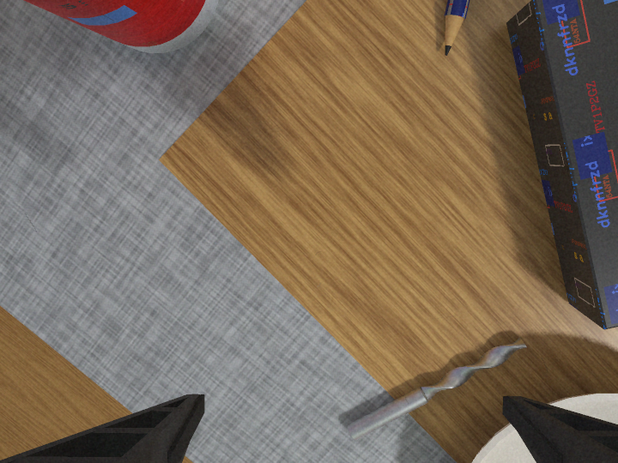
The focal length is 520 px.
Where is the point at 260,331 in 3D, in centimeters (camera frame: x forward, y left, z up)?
(24.7, 2.3, -4.8)

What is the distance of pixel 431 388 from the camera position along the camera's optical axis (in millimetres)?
235

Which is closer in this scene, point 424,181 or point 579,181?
point 579,181

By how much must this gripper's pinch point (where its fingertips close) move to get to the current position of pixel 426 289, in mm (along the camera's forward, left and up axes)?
(99, -42, 19)

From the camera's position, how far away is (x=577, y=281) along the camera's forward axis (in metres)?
0.210

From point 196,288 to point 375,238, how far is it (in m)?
0.088

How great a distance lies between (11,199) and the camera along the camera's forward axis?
25.0 cm

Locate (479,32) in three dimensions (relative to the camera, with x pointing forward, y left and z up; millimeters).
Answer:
(216, -71, 83)

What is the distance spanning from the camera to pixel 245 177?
0.774 ft

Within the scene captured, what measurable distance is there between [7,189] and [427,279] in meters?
0.204

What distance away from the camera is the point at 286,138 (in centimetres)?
23.1

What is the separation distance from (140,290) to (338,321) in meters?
0.097

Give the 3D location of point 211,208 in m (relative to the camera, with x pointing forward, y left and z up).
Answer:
(0.240, 0.045, 0.011)

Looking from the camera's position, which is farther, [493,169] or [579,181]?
[493,169]

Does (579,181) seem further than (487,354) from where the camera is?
No

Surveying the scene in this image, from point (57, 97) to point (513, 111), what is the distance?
204mm

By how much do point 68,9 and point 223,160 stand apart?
91 millimetres

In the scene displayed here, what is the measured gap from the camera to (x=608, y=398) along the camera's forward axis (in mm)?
205

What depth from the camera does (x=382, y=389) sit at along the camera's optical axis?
0.804ft

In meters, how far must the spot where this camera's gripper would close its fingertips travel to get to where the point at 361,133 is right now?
0.128

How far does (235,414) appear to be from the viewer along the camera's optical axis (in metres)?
0.255

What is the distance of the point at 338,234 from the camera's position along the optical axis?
235mm

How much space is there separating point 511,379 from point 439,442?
4.6 centimetres
